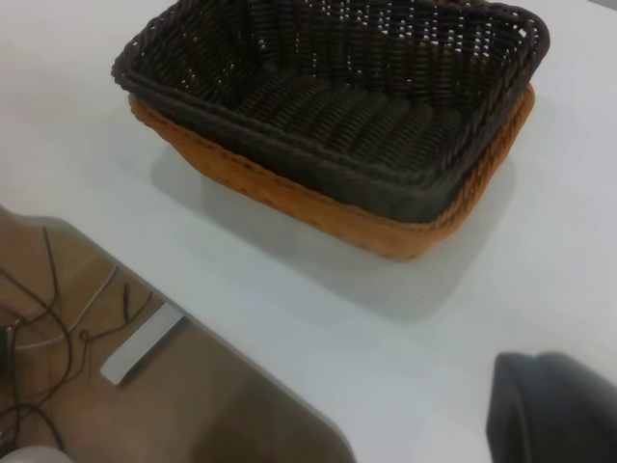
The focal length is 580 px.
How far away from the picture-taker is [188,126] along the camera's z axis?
1.520 feet

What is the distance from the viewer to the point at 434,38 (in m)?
0.504

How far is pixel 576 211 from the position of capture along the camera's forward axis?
512 mm

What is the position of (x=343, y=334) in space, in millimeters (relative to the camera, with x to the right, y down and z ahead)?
(32, 77, 461)

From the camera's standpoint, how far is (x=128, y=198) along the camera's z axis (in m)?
0.556

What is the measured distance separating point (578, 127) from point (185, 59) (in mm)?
377

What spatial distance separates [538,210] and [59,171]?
0.453 meters

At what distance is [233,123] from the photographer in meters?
0.414

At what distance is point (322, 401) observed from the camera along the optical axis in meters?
0.432

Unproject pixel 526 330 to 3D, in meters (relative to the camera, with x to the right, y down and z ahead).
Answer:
(0.172, 0.072, 0.456)

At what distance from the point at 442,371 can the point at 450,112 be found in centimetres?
24.0

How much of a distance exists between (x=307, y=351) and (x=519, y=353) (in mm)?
160

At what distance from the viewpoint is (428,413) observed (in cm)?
42.3

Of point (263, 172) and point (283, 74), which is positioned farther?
point (283, 74)

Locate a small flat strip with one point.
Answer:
(141,343)

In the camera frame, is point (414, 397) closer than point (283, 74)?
Yes

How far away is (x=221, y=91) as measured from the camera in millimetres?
591
